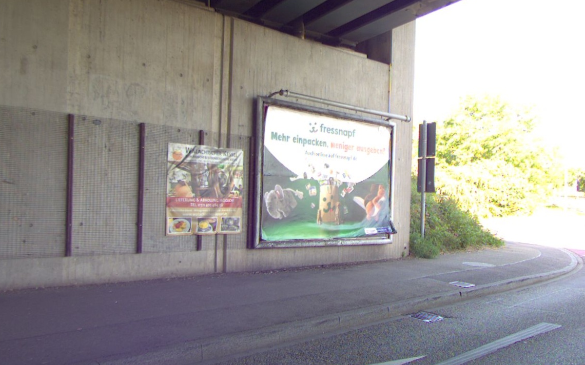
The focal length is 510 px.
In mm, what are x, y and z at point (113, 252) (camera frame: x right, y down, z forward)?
(-2746, 1048, 7885)

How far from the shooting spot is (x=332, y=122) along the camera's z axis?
34.9 feet

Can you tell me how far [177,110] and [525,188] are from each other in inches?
1835

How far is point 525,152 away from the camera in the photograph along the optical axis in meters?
52.4

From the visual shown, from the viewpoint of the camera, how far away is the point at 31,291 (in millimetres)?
6851

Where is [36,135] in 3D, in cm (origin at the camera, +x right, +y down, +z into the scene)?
(-357, -64, 726)

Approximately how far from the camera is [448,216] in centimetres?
1663

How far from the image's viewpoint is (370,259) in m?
11.4

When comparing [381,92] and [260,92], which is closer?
[260,92]

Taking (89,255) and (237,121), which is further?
(237,121)

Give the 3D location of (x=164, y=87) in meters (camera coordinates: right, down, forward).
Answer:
(-2.08, -1.49, 8.46)

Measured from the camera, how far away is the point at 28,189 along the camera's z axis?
7.18 metres

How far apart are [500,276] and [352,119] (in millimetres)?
4286

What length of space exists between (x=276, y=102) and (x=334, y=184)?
83.6 inches

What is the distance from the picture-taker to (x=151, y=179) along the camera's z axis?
27.1 ft

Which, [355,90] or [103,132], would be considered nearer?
[103,132]

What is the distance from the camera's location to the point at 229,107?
926 cm

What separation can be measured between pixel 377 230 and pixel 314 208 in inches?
70.5

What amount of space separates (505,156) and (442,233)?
4904 centimetres

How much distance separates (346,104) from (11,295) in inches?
257

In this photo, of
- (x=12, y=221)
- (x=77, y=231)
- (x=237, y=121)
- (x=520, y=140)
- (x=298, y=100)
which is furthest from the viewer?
(x=520, y=140)

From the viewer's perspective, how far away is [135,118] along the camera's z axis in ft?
26.7

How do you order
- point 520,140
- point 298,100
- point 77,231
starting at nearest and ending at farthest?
point 77,231, point 298,100, point 520,140
